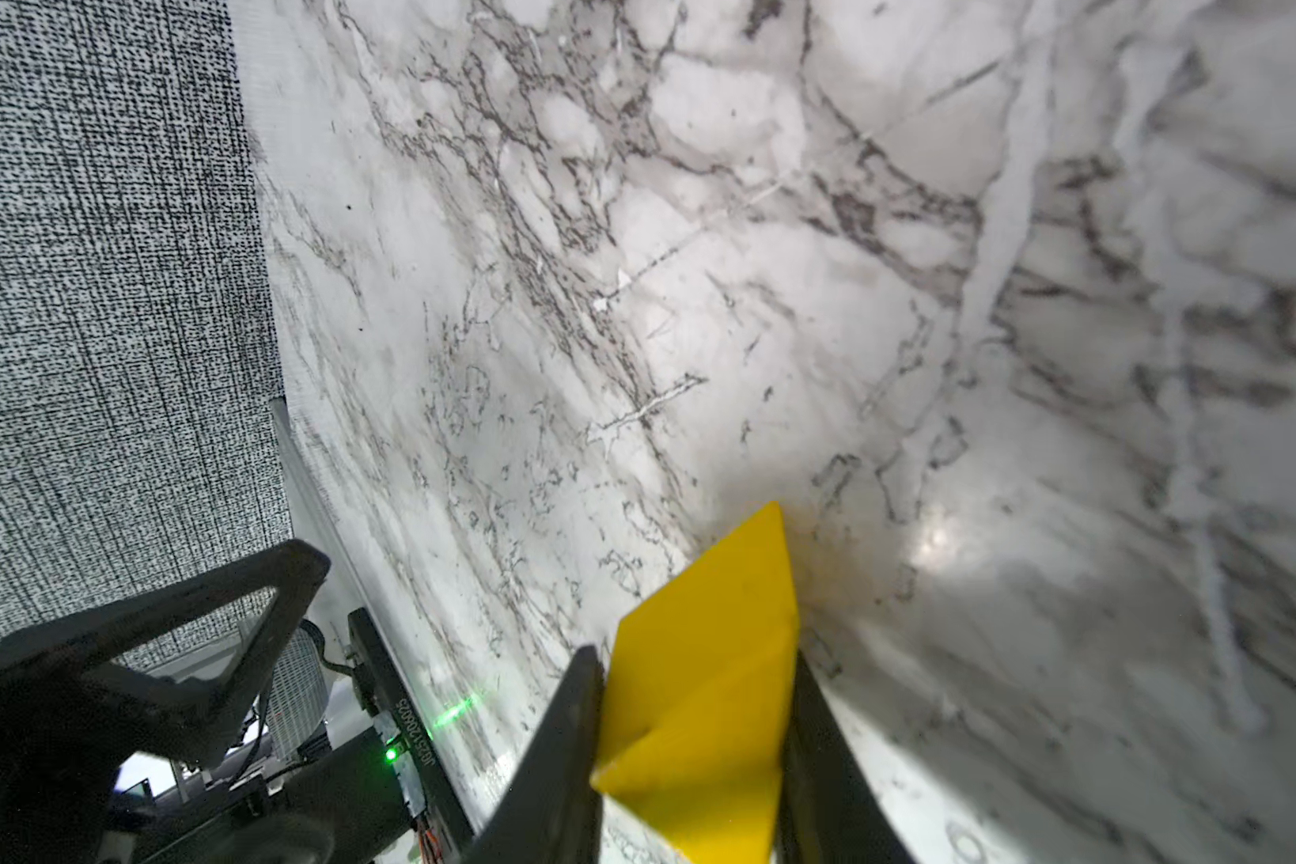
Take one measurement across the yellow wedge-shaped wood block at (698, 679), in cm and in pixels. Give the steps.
Real size ≈ 2.8 cm
Opposite edges: (610, 667), (791, 693)
Size in pixels = sqrt((791 - 610)^2 + (693 - 667)^2) = 183 px
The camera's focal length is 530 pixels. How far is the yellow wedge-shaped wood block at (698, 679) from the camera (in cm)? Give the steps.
Depth = focal length * real size / size in pixels = 530 * 2.8 / 183 = 8.1 cm
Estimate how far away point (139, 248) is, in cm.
37.2
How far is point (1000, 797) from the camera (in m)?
0.078
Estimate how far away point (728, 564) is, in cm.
8.7
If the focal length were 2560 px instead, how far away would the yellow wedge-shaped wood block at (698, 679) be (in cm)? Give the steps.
Depth = focal length * real size / size in pixels = 2560 * 2.8 / 183 = 39.2 cm
